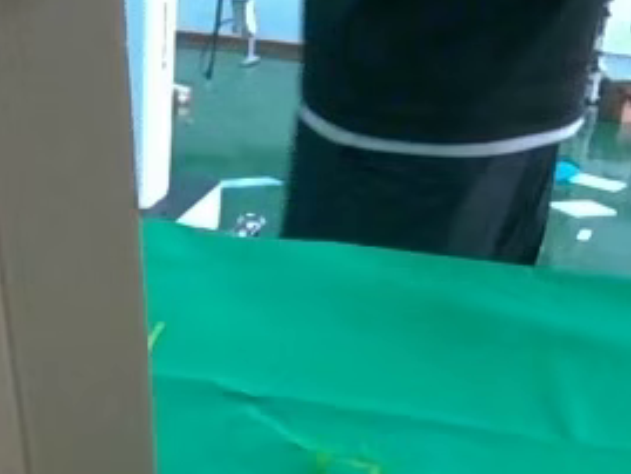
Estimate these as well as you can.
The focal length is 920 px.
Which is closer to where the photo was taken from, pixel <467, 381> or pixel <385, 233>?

pixel <467, 381>

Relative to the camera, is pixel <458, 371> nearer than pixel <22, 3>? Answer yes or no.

no

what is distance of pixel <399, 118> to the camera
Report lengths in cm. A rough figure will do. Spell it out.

ninety-four centimetres

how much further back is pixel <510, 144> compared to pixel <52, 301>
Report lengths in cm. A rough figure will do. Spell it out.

sixty-four centimetres

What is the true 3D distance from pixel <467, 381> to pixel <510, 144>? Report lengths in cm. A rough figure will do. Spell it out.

forty-three centimetres

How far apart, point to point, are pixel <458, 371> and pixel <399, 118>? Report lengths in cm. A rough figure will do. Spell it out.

thirty-nine centimetres

